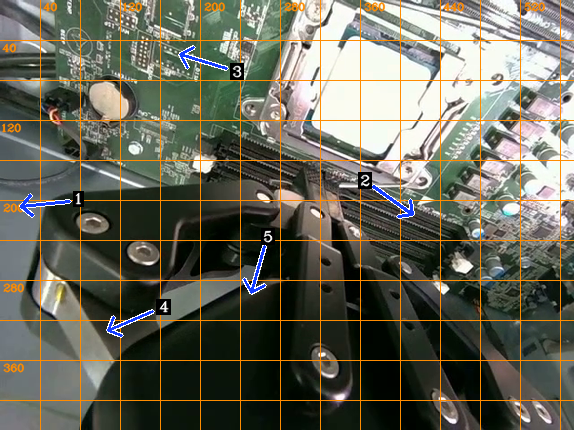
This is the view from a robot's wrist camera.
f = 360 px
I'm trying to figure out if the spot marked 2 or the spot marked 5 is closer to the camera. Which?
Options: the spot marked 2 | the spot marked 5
the spot marked 5
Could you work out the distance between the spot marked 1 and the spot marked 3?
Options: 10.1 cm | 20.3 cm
10.1 cm
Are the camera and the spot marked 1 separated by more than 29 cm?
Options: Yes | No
No
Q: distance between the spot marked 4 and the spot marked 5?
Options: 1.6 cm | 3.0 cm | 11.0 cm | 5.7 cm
3.0 cm
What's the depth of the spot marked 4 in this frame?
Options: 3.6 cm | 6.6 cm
6.6 cm
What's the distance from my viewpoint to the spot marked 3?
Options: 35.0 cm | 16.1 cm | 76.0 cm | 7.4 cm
16.1 cm
